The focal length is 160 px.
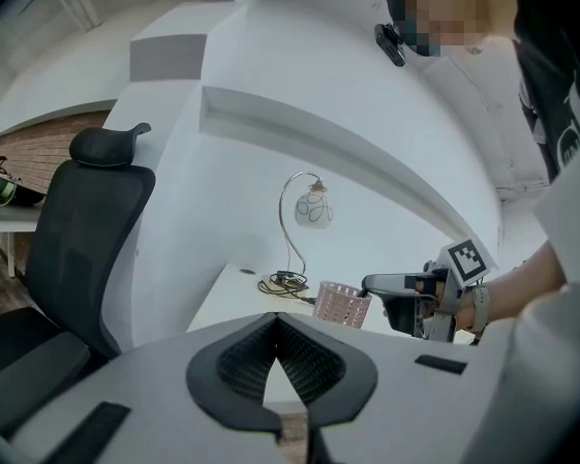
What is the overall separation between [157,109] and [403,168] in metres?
1.270

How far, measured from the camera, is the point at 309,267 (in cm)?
75.9

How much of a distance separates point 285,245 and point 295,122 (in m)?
0.607

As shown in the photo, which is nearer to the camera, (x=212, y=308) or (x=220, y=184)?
(x=212, y=308)

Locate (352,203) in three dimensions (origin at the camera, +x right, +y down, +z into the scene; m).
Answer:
(0.344, -0.160, 0.837)

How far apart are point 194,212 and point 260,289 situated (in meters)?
0.461

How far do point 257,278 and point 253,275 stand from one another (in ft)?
0.114

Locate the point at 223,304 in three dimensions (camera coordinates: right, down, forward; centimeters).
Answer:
(-13.0, 14.5, 27.7)

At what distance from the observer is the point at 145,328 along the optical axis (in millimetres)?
438

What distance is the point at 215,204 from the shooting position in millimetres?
639

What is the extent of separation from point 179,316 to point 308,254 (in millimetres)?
692

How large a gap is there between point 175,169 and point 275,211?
47.3 cm

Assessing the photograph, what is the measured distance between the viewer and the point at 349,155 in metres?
0.844

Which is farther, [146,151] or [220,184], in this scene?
[220,184]

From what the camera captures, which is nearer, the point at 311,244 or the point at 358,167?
the point at 311,244

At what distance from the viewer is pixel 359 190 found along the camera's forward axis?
854 mm

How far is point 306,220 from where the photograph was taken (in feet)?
1.603

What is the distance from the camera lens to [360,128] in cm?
67.3

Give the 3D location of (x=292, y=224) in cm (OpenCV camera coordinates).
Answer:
(1.0, -3.4, 73.7)

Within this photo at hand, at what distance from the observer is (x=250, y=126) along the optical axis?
0.686 meters

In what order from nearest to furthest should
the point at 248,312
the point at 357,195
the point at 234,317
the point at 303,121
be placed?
the point at 234,317 → the point at 248,312 → the point at 303,121 → the point at 357,195

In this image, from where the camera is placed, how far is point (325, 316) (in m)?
0.221

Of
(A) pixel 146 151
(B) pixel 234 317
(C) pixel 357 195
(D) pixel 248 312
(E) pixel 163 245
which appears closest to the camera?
(B) pixel 234 317
